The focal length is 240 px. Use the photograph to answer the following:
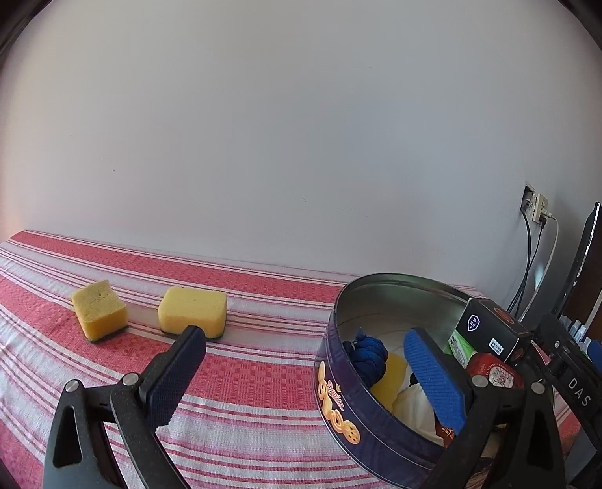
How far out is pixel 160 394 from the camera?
0.192 ft

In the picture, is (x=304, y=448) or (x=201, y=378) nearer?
(x=304, y=448)

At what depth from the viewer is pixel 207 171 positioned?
33.6 cm

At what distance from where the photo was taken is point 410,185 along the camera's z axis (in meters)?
0.38

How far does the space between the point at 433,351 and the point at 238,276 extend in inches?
11.83

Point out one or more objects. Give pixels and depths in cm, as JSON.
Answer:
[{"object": "striped cloth", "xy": [242, 385], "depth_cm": 17.2}, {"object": "round blue cookie tin", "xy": [353, 404], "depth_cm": 12.2}, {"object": "black box", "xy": [495, 330], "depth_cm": 18.3}]

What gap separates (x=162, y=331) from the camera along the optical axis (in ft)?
0.67

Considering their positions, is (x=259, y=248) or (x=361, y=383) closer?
(x=361, y=383)

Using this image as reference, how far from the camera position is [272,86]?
11.83 inches

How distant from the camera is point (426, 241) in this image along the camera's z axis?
42.6 cm

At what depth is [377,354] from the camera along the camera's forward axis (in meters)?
0.16

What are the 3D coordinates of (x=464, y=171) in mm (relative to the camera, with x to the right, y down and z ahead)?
(319, -147, 382)

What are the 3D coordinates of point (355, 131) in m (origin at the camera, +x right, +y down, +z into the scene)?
(0.083, -0.175, 0.340)

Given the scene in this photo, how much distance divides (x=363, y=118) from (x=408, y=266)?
11.23 inches

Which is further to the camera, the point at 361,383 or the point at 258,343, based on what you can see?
the point at 258,343

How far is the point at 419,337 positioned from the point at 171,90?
41.9 centimetres

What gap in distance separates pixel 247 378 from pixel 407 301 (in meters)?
0.22

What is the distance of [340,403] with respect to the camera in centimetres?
13.3
